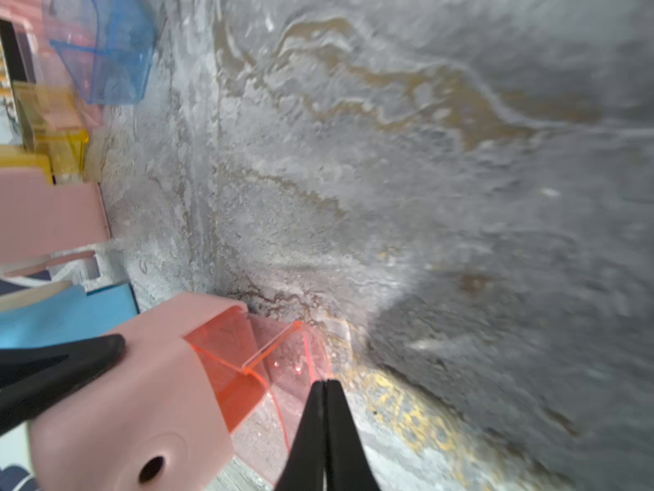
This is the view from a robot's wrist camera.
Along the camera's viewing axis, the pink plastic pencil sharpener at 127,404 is 89 mm out.
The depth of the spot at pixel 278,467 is 165 mm.
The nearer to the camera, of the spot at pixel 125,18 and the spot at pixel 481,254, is the spot at pixel 481,254.
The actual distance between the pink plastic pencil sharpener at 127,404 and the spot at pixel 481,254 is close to 115 mm.
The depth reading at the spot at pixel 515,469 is 82 mm.
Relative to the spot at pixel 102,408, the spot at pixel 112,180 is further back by 138 mm.
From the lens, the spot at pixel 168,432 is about 97 mm away.
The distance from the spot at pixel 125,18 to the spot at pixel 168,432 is 182 mm.
